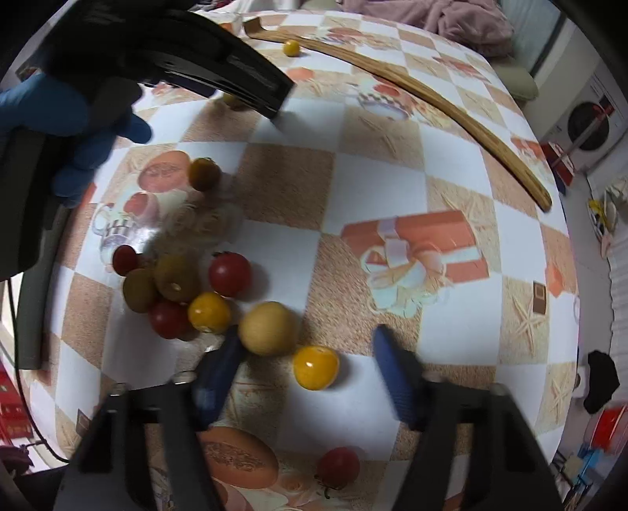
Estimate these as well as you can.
Width across the tan round fruit at (267, 330), please. Measure in cm. Tell me briefly.

roughly 2.7 cm

Find the depth of the tan round fruit at (267, 330). Measure in cm. Tell me briefly.

10.2 cm from the camera.

